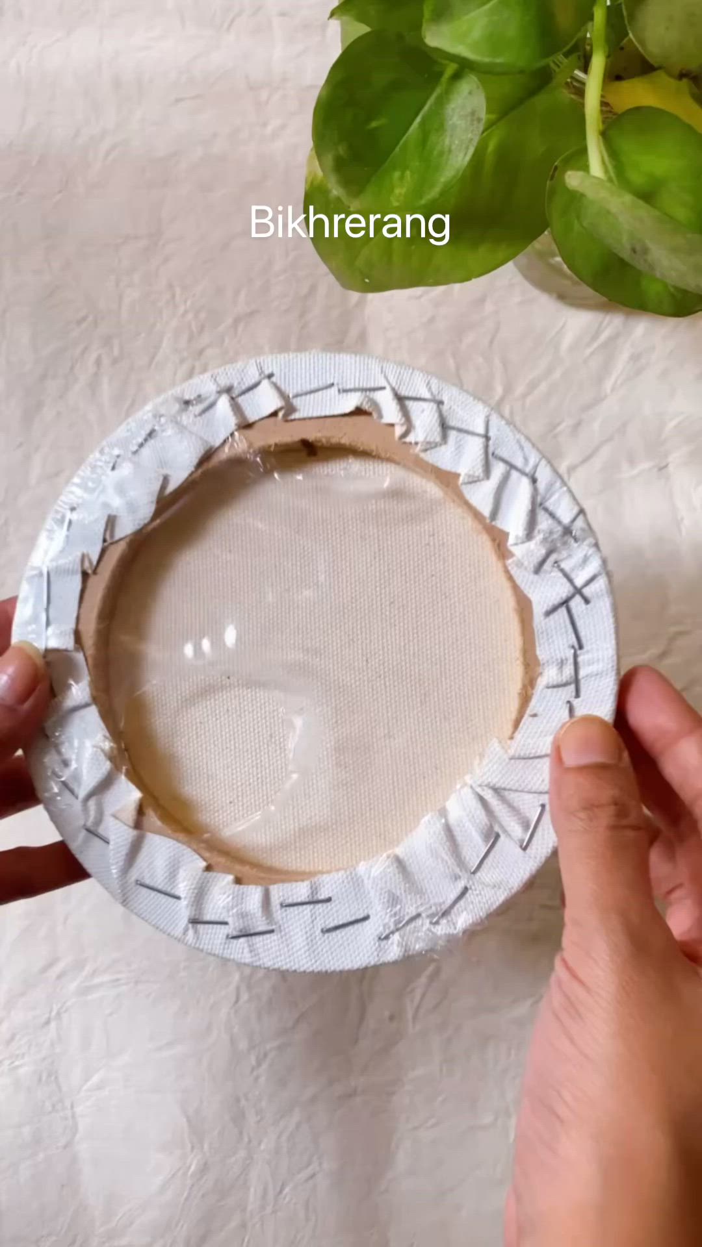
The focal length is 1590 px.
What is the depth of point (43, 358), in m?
0.516
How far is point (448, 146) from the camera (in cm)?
38.2
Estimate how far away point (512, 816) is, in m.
0.384
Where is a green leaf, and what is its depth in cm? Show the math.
Location: (476, 195)
Opposite edges: (349, 287), (578, 105)
Apparent span = √((578 − 349)² + (287 − 105)²) = 293 px
Physical span ≈ 7.6 cm
Depth = focal length × physical span / apparent span = 1590 × 7.6 / 293 = 41.2 cm
